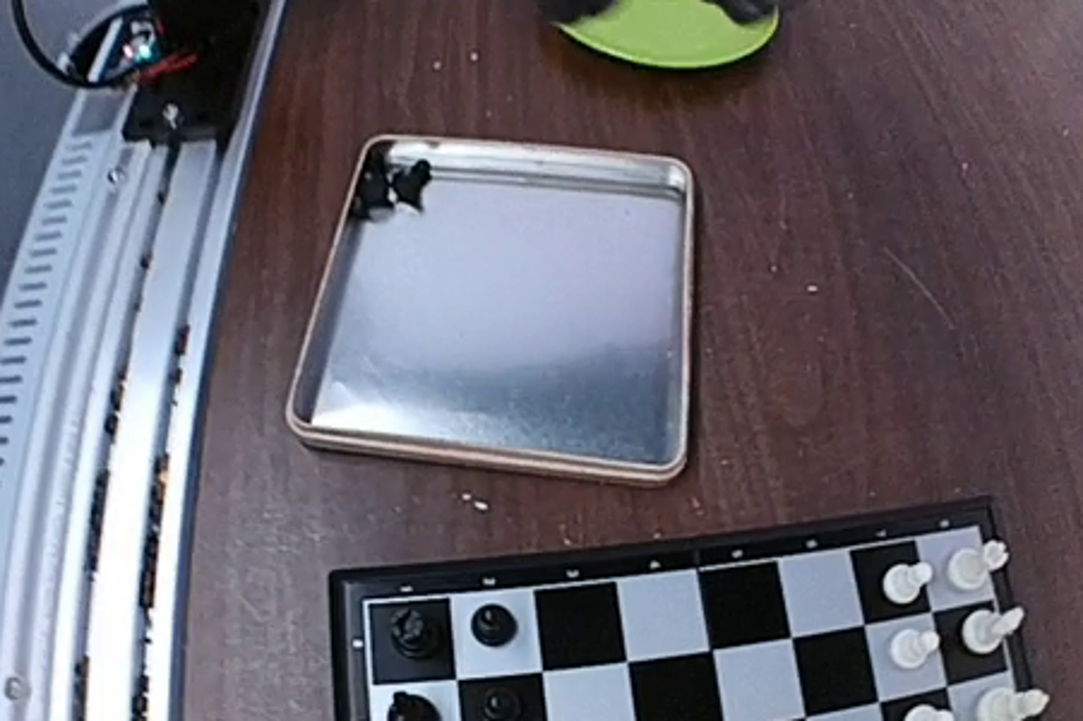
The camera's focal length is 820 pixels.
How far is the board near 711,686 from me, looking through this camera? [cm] 29.0 centimeters.
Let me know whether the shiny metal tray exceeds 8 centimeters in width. Yes.
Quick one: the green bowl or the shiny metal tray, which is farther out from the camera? The green bowl.
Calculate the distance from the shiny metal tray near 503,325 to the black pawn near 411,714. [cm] 17.6 centimeters.
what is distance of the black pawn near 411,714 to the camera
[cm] 27.2 centimeters.
